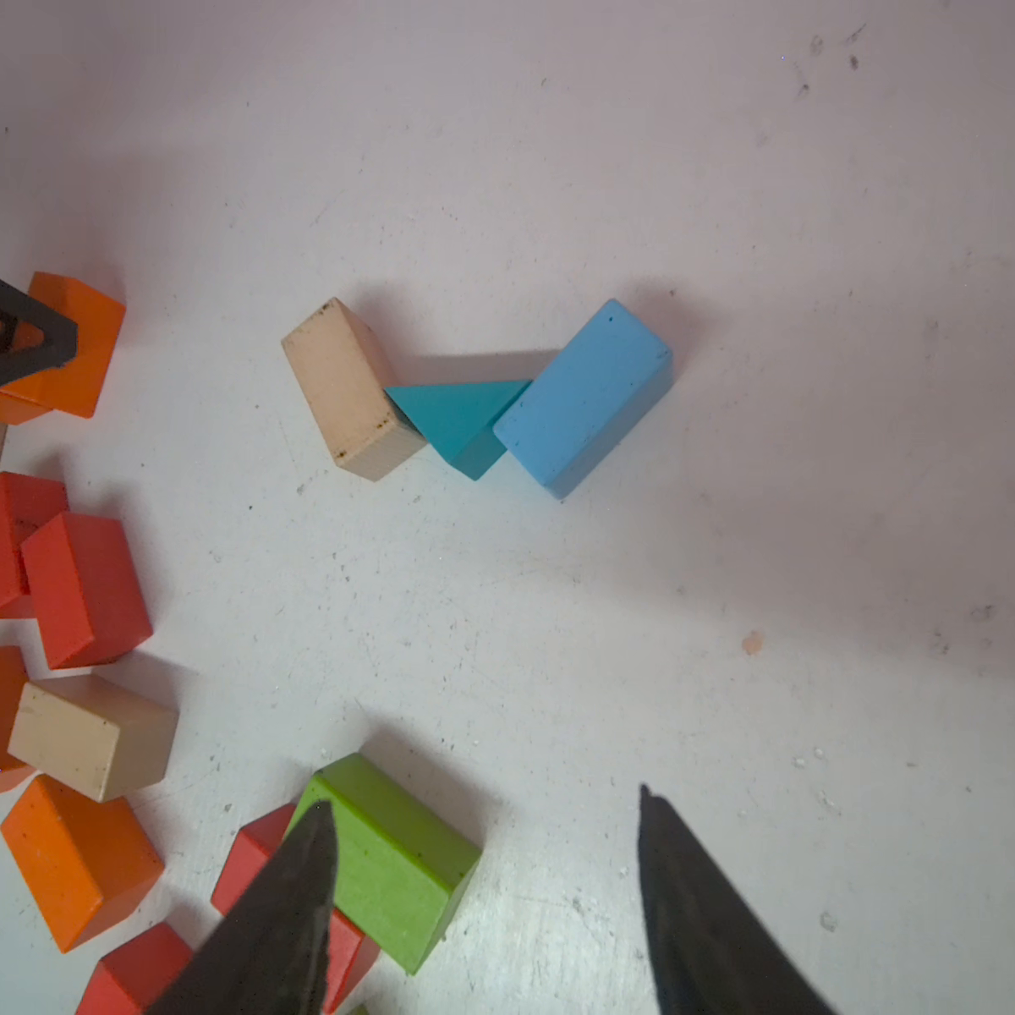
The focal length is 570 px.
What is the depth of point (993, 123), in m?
0.19
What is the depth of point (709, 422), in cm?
20.5
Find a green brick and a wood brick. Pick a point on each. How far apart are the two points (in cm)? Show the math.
Green brick: at (403, 860), depth ≈ 18.5 cm
Wood brick: at (352, 386), depth ≈ 21.6 cm
Difference in the image plane ≈ 15.2 cm
Depth difference = 21.6 - 18.5 = 3.1 cm
Straight-line distance = √(difference in the image plane² + depth difference²) = √(15.2² + 3.1²) = 15.5 cm
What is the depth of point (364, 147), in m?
0.27
